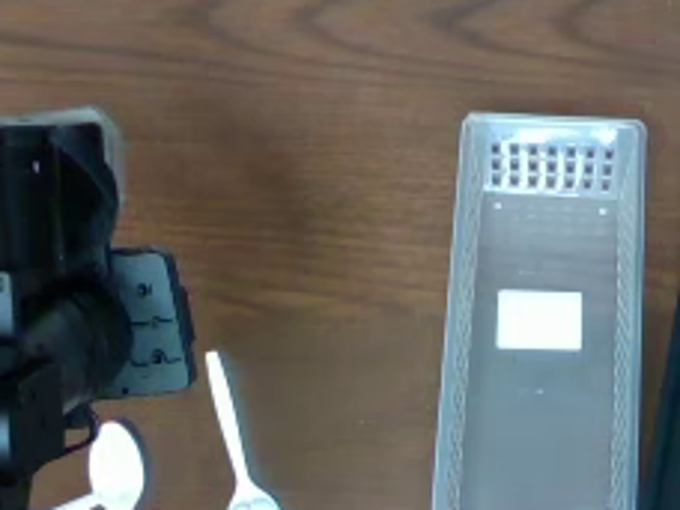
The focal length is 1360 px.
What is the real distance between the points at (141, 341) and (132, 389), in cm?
2.3
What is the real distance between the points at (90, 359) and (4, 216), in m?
0.08
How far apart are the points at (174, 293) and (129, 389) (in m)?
0.05
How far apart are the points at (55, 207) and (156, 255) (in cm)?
8.9
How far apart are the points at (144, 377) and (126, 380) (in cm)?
0.9
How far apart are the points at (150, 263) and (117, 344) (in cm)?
4.0
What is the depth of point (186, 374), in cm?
61.9
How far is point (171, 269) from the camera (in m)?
0.61
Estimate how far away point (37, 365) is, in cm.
48.0
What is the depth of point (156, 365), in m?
0.62
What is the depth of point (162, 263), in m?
0.61
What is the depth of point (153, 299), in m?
0.61
